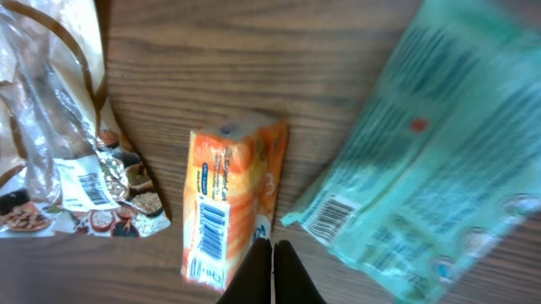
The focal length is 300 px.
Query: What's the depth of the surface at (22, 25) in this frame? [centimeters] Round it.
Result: ~17 cm
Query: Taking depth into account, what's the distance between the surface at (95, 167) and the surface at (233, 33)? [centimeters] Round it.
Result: ~12 cm
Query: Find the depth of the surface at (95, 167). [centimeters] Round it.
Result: ~19 cm
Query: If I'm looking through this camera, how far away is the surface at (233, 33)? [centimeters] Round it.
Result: ~15 cm
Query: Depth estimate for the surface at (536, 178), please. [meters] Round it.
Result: ~0.09 m
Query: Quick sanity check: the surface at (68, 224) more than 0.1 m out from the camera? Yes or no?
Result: yes
